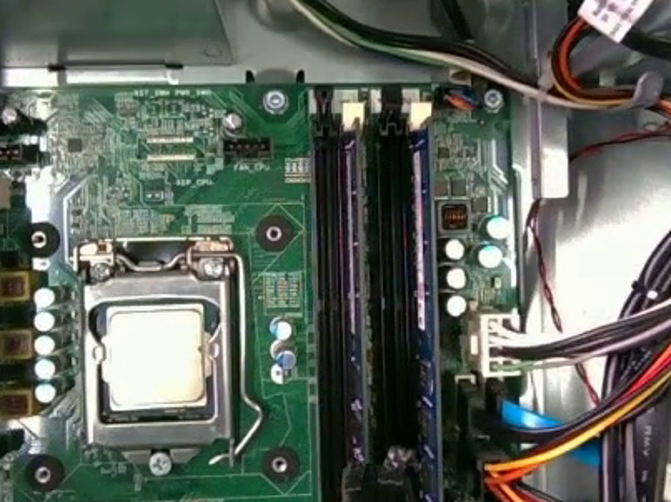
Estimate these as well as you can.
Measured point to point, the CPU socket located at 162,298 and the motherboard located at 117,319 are 1.5 cm apart.
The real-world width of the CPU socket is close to 5.0 cm.
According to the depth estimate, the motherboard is 20.6 cm from the camera.
